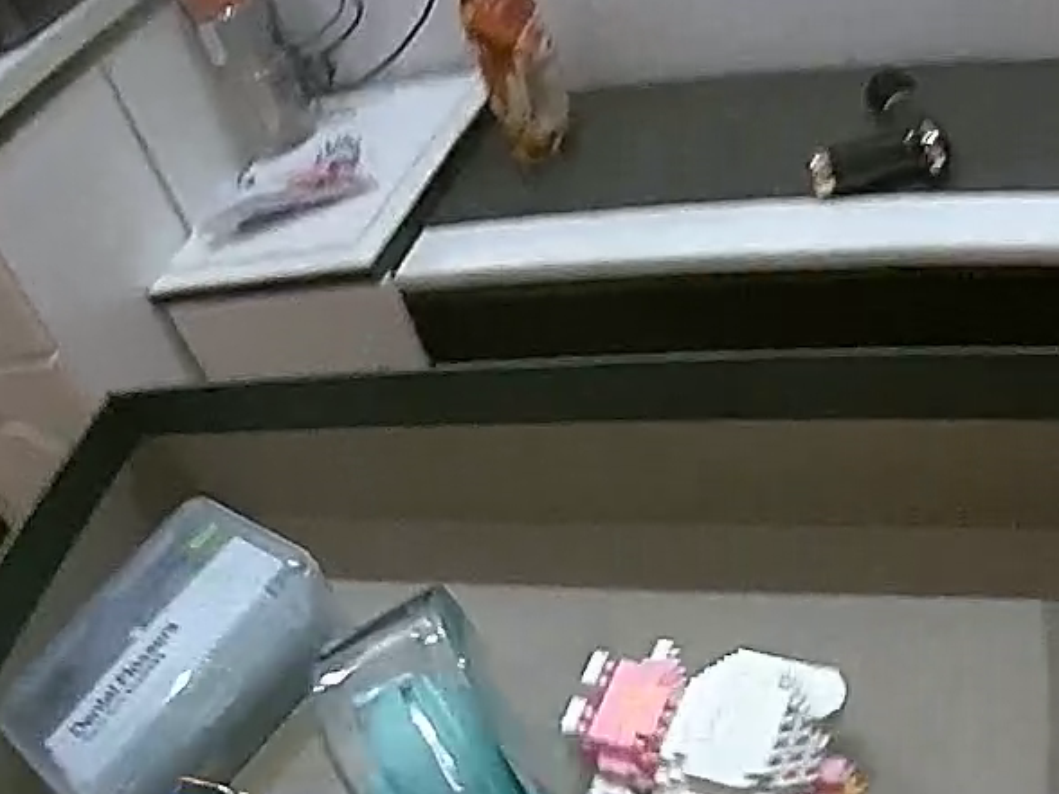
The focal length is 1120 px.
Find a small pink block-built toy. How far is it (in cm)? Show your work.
Pixel: (721, 751)
Edge pixels: (566, 732), (856, 769)
Size in the image = √((856 − 566)² + (769 − 732)²) = 292 px
Actual size ≈ 5.9 cm
Distance from the camera = focal length × actual size / size in the image = 1120 × 5.9 / 292 = 22.6 cm
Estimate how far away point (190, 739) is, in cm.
25.2
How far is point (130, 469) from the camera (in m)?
0.314
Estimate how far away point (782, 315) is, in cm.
96.3
